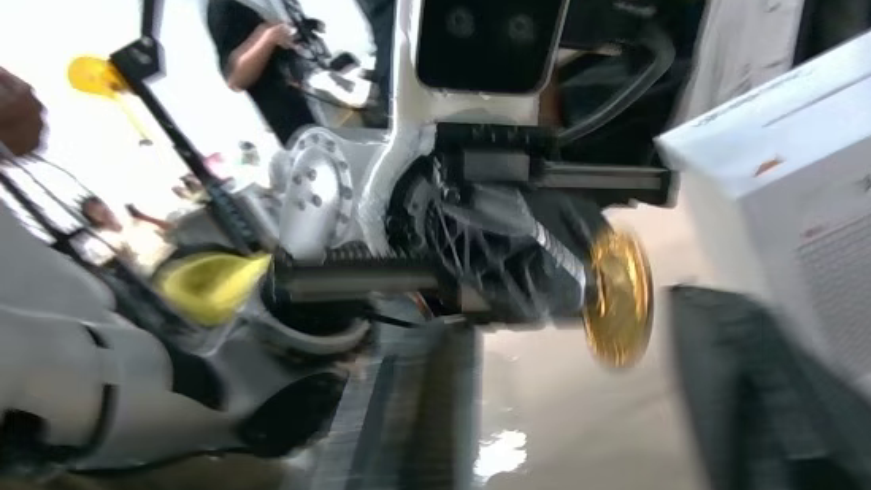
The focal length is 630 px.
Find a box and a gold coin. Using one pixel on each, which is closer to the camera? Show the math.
Box: pixel (847, 189), depth ≈ 25.9 cm
Gold coin: pixel (619, 314), depth ≈ 10.7 cm
Comparison: 10.7 < 25.9
Closer: gold coin
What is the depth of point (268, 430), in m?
0.385
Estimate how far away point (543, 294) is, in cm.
12.3
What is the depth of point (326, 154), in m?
0.282
